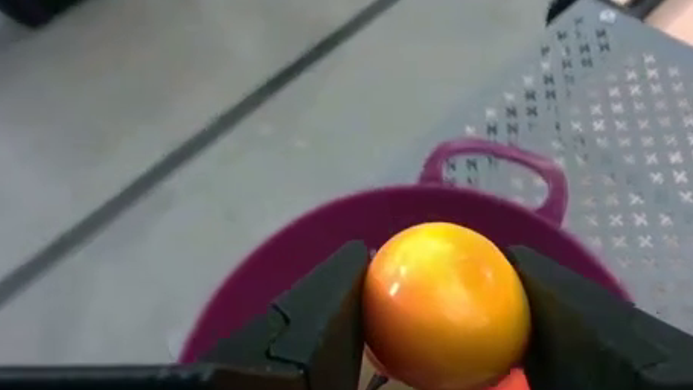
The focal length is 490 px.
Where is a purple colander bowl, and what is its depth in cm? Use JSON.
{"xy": [244, 299], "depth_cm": 17.4}
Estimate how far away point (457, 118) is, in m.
0.28
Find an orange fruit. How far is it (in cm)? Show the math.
Location: (445, 310)
Edge pixels: (364, 310), (529, 310)
Size in the image = 529 − 364 = 165 px
Real size ≈ 2.8 cm
Distance from the camera = focal length × real size ÷ size in the image = 490 × 2.8 ÷ 165 = 8.3 cm
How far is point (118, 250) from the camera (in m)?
1.51
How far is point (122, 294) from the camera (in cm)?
142.0
